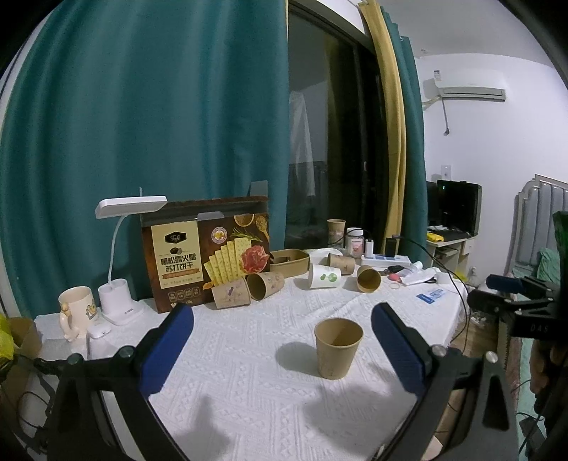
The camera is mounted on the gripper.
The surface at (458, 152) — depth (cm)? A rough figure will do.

150 centimeters.

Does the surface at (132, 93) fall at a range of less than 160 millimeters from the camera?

Nope.

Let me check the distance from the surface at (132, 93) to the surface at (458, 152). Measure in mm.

2484 millimeters.

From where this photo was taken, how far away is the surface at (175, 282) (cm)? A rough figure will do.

47 centimeters.

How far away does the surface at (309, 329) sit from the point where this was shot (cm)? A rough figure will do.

43 centimeters.

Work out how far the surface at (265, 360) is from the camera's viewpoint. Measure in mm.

341 millimeters.

